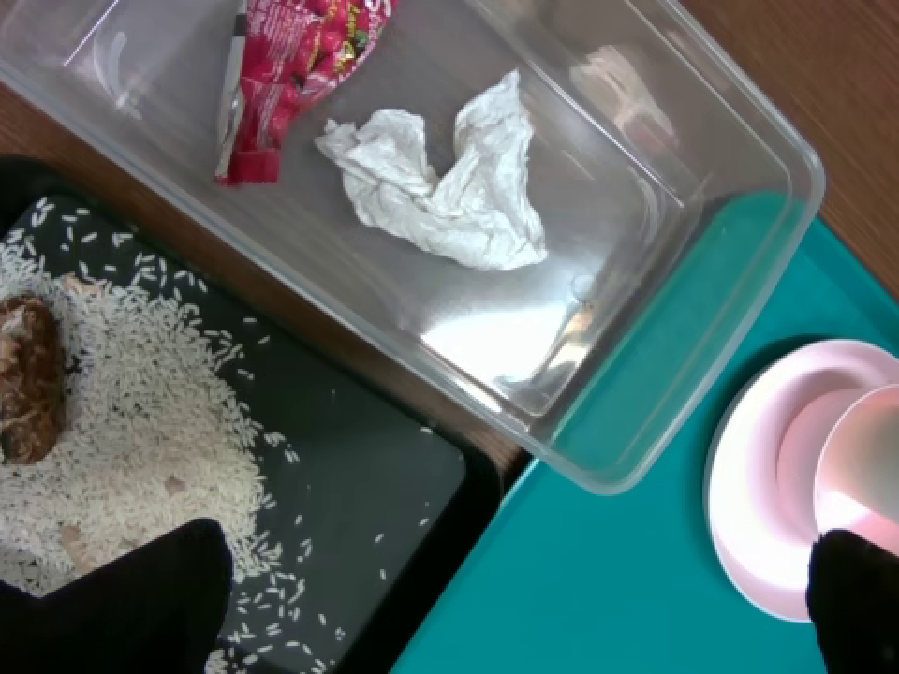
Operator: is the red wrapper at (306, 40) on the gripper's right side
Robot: No.
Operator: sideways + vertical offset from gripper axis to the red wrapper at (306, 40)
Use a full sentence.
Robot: The in-plane displacement from the gripper axis to the red wrapper at (306, 40) amounts to 9.9 cm left and 7.3 cm up.
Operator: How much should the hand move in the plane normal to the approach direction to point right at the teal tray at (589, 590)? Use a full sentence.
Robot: The alignment correction needed for the teal tray at (589, 590) in the gripper's own frame is 4.0 cm right and 22.7 cm down.
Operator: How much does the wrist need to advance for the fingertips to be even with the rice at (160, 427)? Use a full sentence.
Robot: Along the tool axis, the rice at (160, 427) sits beyond the tool tip by 17.2 cm.
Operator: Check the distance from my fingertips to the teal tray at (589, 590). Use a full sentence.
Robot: The Euclidean distance from the gripper fingertips to the teal tray at (589, 590) is 30.1 cm.
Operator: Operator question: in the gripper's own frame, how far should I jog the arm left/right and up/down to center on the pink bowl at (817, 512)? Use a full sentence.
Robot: To center the pink bowl at (817, 512) on the tool axis, the gripper moves 17.5 cm right and 17.8 cm down.
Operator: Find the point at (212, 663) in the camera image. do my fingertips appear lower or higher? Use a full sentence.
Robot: The fingertips are higher in the camera image.
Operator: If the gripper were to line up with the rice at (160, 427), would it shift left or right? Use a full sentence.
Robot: The lateral correction needed for the rice at (160, 427) is to the left.
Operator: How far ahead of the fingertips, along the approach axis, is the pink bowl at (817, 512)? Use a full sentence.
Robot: Along where the gripper points, the separation between its tips and the pink bowl at (817, 512) is 20.7 cm.
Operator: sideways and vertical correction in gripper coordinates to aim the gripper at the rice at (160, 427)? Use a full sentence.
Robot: The sideways and vertical offset from the gripper's axis to the rice at (160, 427) is 17.5 cm left and 9.5 cm down.
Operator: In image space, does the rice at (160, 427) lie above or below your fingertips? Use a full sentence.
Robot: In the image, the rice at (160, 427) is above the fingertips.
